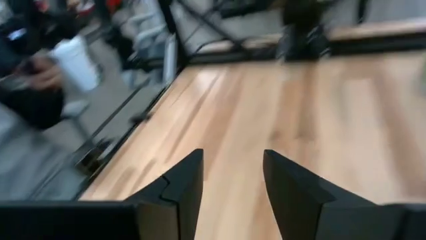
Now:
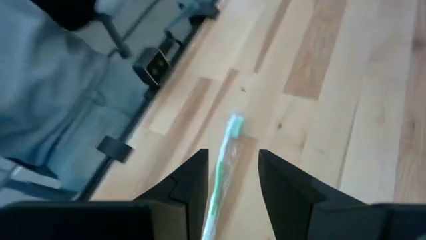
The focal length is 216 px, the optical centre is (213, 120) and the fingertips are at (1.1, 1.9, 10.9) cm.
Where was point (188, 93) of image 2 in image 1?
[118, 177]
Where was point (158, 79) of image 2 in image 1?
[93, 169]
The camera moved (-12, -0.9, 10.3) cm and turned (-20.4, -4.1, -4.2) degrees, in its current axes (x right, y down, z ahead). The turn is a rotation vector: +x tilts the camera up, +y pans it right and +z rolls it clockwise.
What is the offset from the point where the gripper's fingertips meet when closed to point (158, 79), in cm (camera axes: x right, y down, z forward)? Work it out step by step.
In image 1: (93, 169)
Lens distortion: small
Corrected for the turn = (93, 169) rotated by (20.4, 4.1, 4.2) degrees = (113, 83)
Disparity in x = 113 - 158 = -45 px
Pixels from centre = 113 - 213 = -100 px
Depth = (focal length * move right - pixels from centre * move ahead) / disparity = (216 * (-12) - (-100) * 10.3) / (-45) = (-2592 - (-1030)) / (-45) = -1562 / (-45) = 34.7 cm
Right of the camera = (x - centre x) * depth / focal length = (158 - 213) * 34.7 / 216 = -8.8 cm
Down from the camera = (y - centre y) * depth / focal length = (79 - 120) * 34.7 / 216 = -6.6 cm
Offset = (right, down, depth) - fingertips = (-8.8, -6.6, 34.7) - (1.1, 1.9, 10.9) = (-9.9, -8.5, 23.8) cm
Would the fingertips close on that exact spot? no
